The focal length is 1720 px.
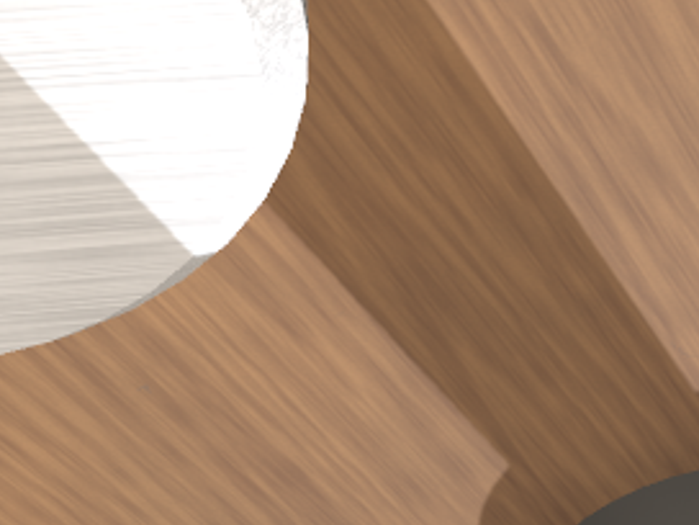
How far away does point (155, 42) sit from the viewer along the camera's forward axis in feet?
0.452

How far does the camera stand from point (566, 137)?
0.988ft

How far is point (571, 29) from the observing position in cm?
28.3

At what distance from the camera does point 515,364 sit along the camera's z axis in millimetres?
347

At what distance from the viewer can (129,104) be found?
142mm

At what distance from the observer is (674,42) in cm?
28.7
